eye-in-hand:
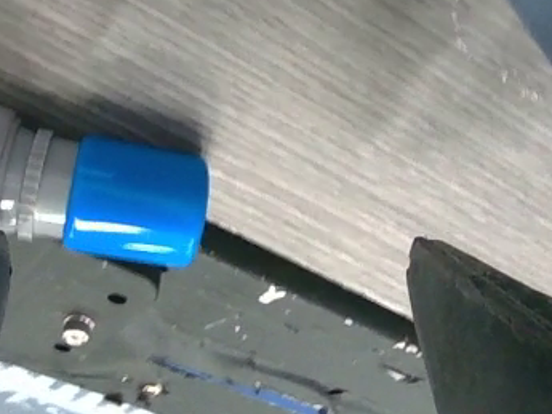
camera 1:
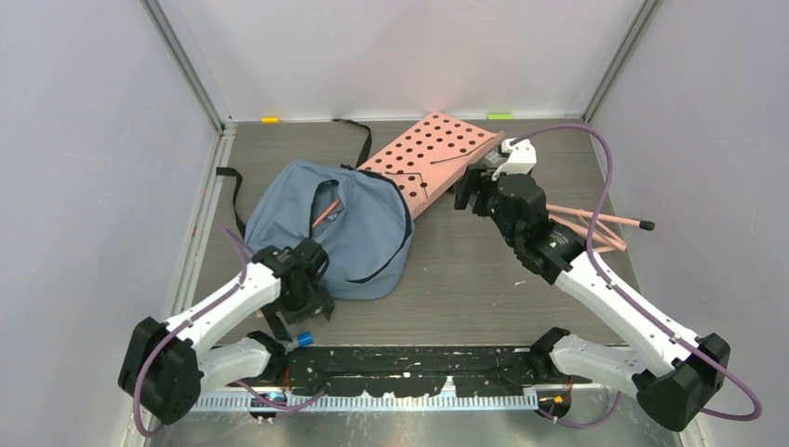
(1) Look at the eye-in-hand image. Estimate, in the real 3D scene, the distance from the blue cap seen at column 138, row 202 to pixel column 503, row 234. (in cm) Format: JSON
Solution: {"result_cm": 10.3}
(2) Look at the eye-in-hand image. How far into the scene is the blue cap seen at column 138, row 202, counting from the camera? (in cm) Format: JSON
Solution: {"result_cm": 15.5}
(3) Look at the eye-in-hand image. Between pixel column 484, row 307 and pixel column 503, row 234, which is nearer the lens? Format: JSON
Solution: {"result": "pixel column 484, row 307"}
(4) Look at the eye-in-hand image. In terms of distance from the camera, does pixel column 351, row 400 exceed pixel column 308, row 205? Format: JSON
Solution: {"result": true}
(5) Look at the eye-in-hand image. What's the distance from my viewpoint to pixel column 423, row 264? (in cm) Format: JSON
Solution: {"result_cm": 14.5}
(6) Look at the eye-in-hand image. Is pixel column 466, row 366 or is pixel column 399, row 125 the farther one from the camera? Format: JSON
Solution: {"result": "pixel column 399, row 125"}
